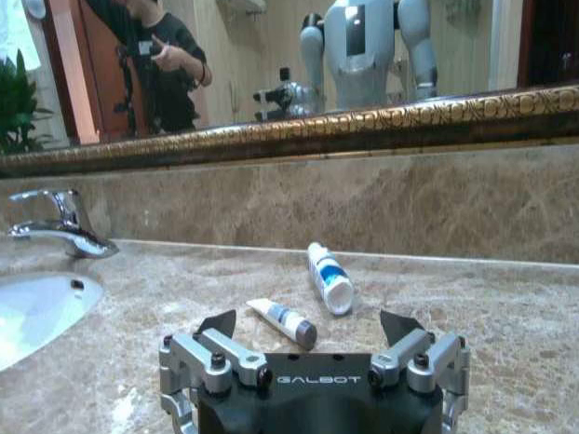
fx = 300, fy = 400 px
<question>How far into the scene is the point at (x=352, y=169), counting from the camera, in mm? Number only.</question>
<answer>491</answer>
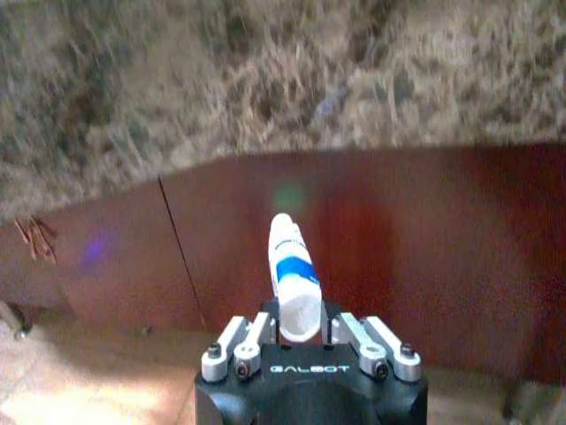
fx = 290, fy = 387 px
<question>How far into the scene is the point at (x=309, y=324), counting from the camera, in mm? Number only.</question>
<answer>203</answer>
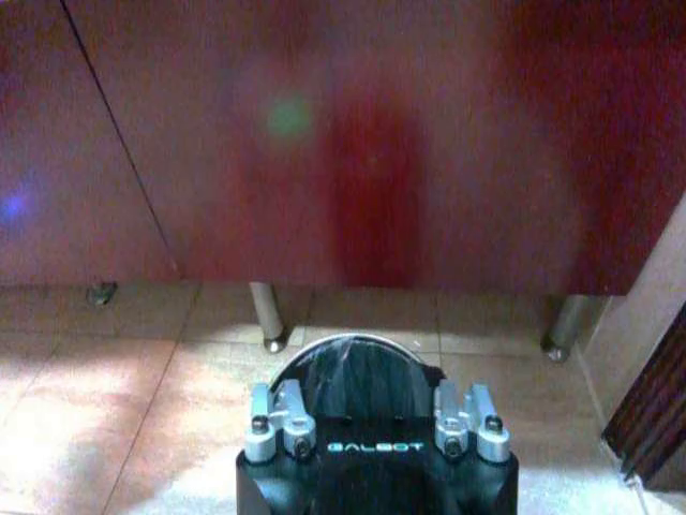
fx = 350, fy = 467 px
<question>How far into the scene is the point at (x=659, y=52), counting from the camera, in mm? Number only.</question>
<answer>373</answer>
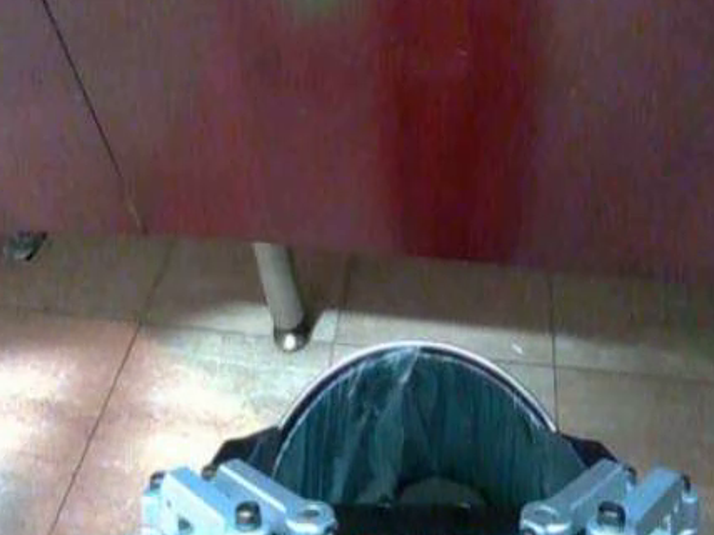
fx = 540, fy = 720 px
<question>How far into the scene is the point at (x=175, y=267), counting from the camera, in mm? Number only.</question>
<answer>879</answer>
